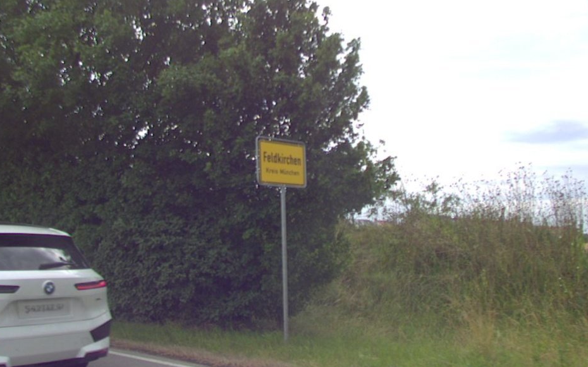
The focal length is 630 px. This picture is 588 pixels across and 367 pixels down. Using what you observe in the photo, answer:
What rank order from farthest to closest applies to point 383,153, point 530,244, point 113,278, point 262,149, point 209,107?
point 530,244 → point 383,153 → point 209,107 → point 262,149 → point 113,278

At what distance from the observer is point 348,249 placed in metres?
10.9

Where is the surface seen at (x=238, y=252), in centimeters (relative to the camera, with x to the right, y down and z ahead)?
(-93, 111, 1041)

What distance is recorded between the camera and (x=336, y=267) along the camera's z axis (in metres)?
10.9

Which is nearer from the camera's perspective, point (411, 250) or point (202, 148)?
point (202, 148)

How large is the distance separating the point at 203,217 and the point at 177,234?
1.72 ft

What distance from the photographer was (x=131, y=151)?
11.4 metres

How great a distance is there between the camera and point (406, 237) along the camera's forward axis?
14.8 m

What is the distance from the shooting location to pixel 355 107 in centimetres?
987

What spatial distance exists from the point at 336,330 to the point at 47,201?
249 inches

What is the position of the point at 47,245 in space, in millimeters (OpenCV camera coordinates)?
(-1897, 458, 4685)

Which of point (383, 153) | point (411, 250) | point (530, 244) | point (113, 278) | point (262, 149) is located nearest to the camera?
point (113, 278)

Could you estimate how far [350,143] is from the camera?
10384mm

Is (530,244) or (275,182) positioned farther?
(530,244)

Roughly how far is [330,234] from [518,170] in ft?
18.1

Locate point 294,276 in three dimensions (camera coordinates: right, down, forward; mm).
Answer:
(-3, 1520, 10554)

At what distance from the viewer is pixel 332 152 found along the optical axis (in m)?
10.5

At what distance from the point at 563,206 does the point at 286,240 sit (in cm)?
692

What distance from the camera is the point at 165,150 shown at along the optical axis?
1061cm

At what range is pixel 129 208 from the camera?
1075 centimetres

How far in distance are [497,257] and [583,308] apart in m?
1.74

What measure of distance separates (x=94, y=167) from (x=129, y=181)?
1402mm

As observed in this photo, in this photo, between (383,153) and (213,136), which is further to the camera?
(383,153)
